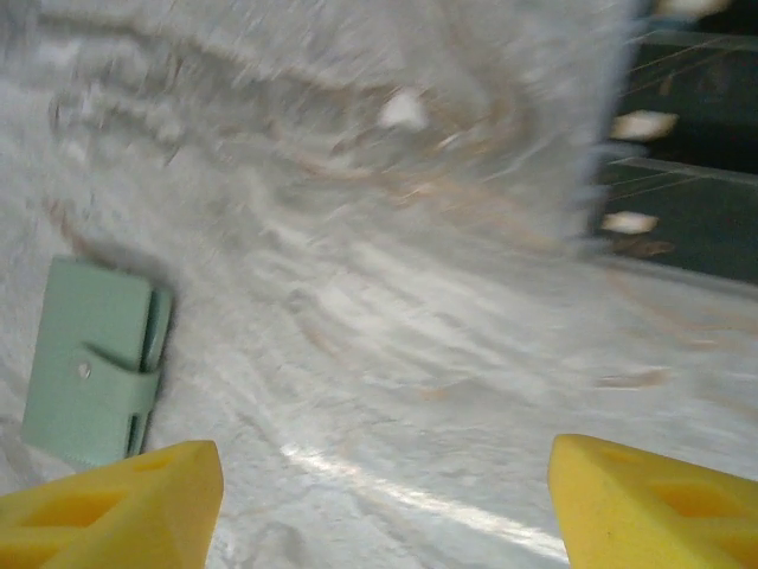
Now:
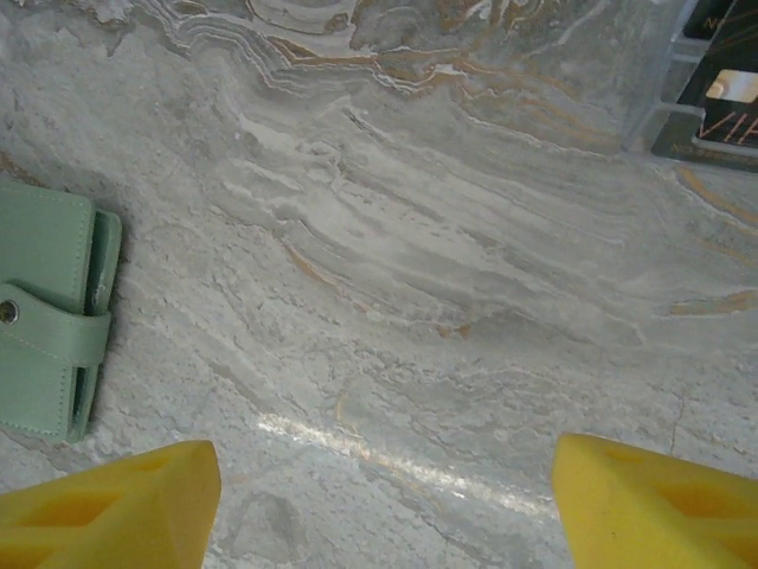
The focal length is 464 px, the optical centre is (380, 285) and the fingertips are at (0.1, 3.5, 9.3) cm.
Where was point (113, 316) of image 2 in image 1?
[161, 372]
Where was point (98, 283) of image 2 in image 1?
[151, 346]
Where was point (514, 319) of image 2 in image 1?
[478, 386]
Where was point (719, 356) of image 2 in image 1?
[640, 421]
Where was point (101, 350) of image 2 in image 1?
[151, 400]
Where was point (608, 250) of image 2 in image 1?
[550, 333]
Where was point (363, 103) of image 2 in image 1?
[360, 211]
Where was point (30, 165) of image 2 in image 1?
[100, 248]
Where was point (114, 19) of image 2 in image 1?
[170, 139]
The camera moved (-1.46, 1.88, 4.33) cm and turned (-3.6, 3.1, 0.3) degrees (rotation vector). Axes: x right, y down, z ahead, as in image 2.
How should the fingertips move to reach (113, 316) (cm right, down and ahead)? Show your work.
In image 1: (161, 372)
Lens distortion: small
Corrected for the turn = (161, 372) rotated by (3.6, -3.1, -0.3) degrees = (132, 345)
Shift in y = 345 − 316 = 29 px
Pixels from centre = 345 − 285 = 60 px
Depth = (focal length × move down − pixels from centre × move ahead) ÷ shift = (464 × 1.88 − 60 × 4.33) ÷ 29 = (872.32 − 259.8) ÷ 29 = 612.52 ÷ 29 = 21.1 cm
Right of the camera ≈ -12.3 cm
Down from the camera ≈ 1.4 cm
Offset = (right, down, depth) − fingertips = (-12.3, 1.4, 21.1) − (0.1, 3.5, 9.3) = (-12.4, -2.1, 11.8) cm
Between the fingers? no
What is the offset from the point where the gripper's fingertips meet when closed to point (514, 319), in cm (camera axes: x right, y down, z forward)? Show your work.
In image 1: (478, 386)
Lens distortion: small
Corrected for the turn = (478, 386) rotated by (3.6, -3.1, -0.3) degrees = (452, 355)
Shift in x = 452 − 514 = -62 px
Pixels from centre = 452 − 380 = 72 px
Depth = (focal length × move right − pixels from centre × move ahead) ÷ shift = (464 × (-1.46) − 72 × 4.33) ÷ (-62) = (-677.44 − 311.76) ÷ (-62) = -989.2 ÷ (-62) = 16.0 cm
Right of the camera = (x − centre x) × depth ÷ focal length = (514 − 380) × 16.0 ÷ 464 = 4.6 cm
Down from the camera = (y − centre y) × depth ÷ focal length = (319 − 285) × 16.0 ÷ 464 = 1.2 cm
Offset = (right, down, depth) − fingertips = (4.6, 1.2, 16.0) − (0.1, 3.5, 9.3) = (4.5, -2.3, 6.7) cm
Between the fingers? no
